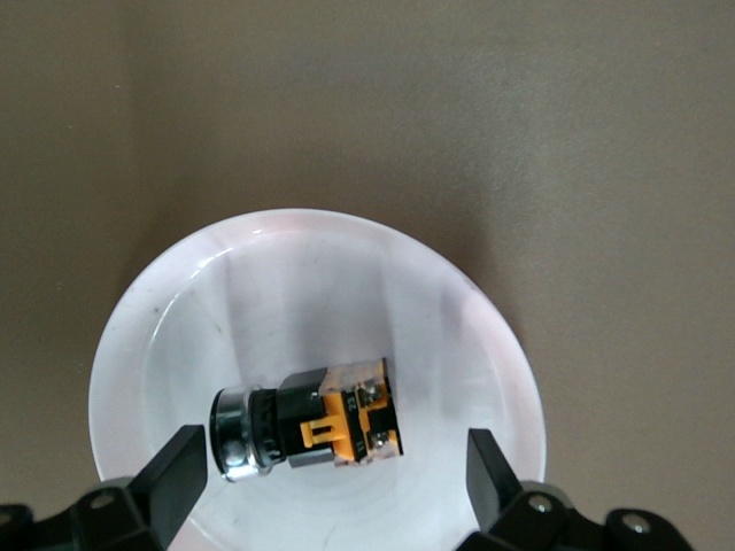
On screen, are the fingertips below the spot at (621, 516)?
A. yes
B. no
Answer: B
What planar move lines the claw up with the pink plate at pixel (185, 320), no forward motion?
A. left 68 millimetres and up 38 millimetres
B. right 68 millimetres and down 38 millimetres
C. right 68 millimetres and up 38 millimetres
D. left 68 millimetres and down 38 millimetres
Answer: A
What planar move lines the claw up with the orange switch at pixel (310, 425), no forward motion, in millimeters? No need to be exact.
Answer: Left 9 millimetres and up 11 millimetres.
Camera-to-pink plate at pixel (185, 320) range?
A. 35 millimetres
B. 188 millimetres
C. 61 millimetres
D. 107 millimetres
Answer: B
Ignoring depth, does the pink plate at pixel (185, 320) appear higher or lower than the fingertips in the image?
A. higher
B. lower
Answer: A
